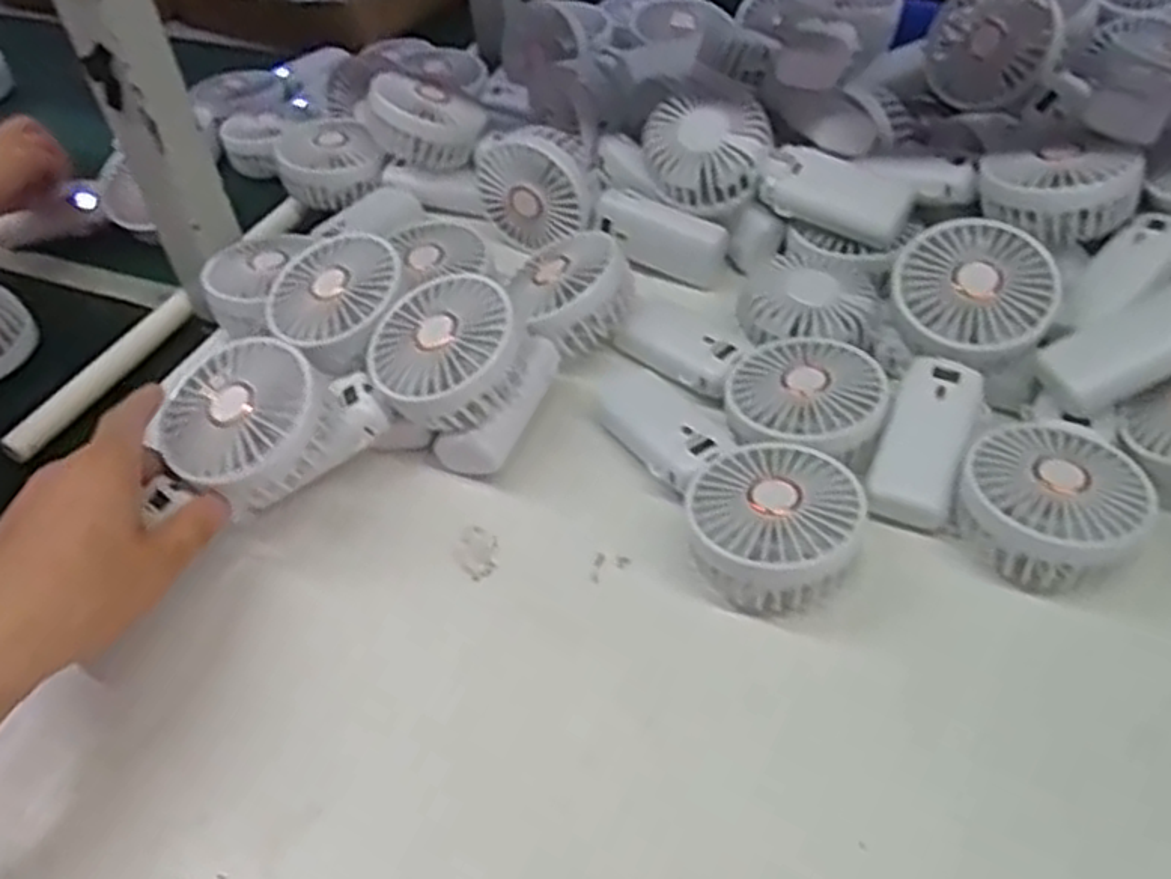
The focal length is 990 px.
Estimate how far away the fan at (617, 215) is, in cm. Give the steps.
Edge pixels: (479, 151), (713, 287)
Actual span ≈ 19.1 cm
Span in the image = √((713 − 479)² + (287 − 151)²) = 271 px
Depth = focal length × actual span / span in the image = 990 × 19.1 / 271 = 69.8 cm
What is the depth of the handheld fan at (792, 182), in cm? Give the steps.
Edge pixels: (642, 142), (914, 194)
Actual span ≈ 18.4 cm
Span in the image = √((914 − 642)² + (194 − 142)²) = 277 px
Depth = focal length × actual span / span in the image = 990 × 18.4 / 277 = 65.8 cm
